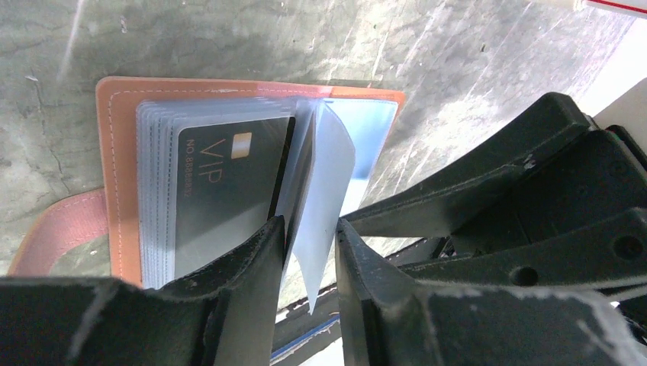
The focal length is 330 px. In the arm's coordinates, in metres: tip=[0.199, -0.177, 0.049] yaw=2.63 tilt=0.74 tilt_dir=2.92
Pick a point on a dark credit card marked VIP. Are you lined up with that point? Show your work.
Dark credit card marked VIP: pixel (230, 179)
Spot straight below the gripper: (283, 200)
Gap right in the picture ≈ -0.023 m
Gap up in the picture ≈ 0.023 m
Picture right, in the arm's axes = (cos(yaw), sin(yaw)) = (cos(2.63), sin(2.63)) = (-0.872, 0.490)
Picture up, in the arm's axes = (-sin(yaw), cos(yaw)) = (-0.490, -0.872)
Move = gap right × picture right + gap up × picture up = -0.023 × (-0.872, 0.490) + 0.023 × (-0.490, -0.872) = (0.009, -0.031) m
Target = tip + move = (0.199, -0.177) + (0.009, -0.031) = (0.208, -0.208) m
Distance to move = √(0.009² + (-0.031)²) = 0.032 m
Lined up (within 0.02 m)? 0.032 ≥ 0.02, so no
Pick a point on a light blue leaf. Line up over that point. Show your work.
Light blue leaf: pixel (326, 184)
Spot straight below the gripper: (283, 200)
Gap right in the picture ≈ 0.016 m
Gap up in the picture ≈ 0.010 m
Picture right, in the arm's axes = (cos(yaw), sin(yaw)) = (cos(2.63), sin(2.63)) = (-0.872, 0.490)
Picture up, in the arm's axes = (-sin(yaw), cos(yaw)) = (-0.490, -0.872)
Move = gap right × picture right + gap up × picture up = 0.016 × (-0.872, 0.490) + 0.010 × (-0.490, -0.872) = (-0.019, -0.001) m
Target = tip + move = (0.199, -0.177) + (-0.019, -0.001) = (0.180, -0.178) m
Distance to move = √((-0.019)² + (-0.001)²) = 0.019 m
Lined up before moving (within 0.02 m)? 0.019 < 0.02, so yes
